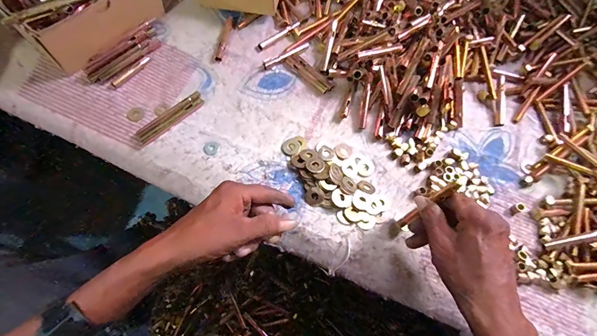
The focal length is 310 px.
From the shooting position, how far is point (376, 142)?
18.02 inches

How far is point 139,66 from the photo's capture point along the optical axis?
446mm

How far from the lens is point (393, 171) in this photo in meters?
0.442

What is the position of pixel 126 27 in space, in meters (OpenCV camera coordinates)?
(-0.261, -0.213, 0.456)

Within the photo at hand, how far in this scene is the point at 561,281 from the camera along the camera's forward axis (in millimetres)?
388

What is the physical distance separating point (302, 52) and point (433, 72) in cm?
20.2

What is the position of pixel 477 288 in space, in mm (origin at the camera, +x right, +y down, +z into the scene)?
(158, 107, 275)

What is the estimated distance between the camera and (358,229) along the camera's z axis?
39.9 cm

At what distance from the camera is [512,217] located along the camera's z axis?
1.417 ft

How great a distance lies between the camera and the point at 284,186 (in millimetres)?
413

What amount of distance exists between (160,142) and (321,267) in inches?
10.76

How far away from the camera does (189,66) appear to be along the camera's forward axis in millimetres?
470

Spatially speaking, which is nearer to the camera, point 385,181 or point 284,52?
point 385,181

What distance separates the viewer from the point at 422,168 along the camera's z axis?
1.446ft

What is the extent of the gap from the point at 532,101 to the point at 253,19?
1.549 ft

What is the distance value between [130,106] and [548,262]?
59.4cm

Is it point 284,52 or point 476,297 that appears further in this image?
point 284,52

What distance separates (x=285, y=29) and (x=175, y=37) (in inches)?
6.96

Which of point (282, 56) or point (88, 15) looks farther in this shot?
point (282, 56)

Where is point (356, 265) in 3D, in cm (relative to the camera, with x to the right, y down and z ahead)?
(7.2, 12.1, 38.1)

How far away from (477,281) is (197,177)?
334 mm
